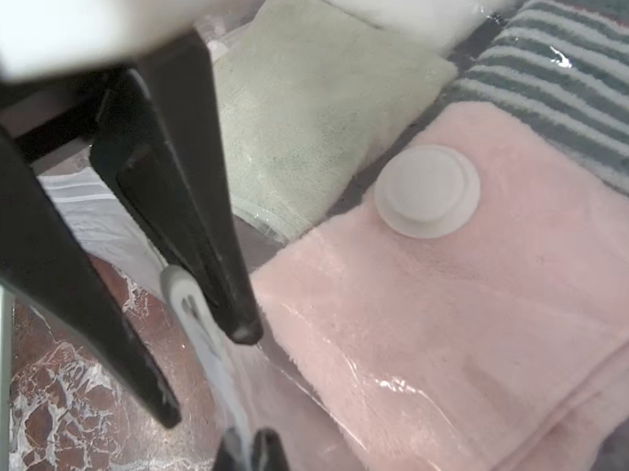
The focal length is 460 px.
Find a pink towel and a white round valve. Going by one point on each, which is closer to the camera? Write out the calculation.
Pink towel: at (450, 340), depth: about 21.1 cm
White round valve: at (427, 184), depth: about 25.5 cm
Comparison: 21.1 < 25.5
Closer: pink towel
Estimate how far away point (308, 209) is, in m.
0.285
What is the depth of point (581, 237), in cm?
22.2
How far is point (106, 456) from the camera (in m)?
0.283
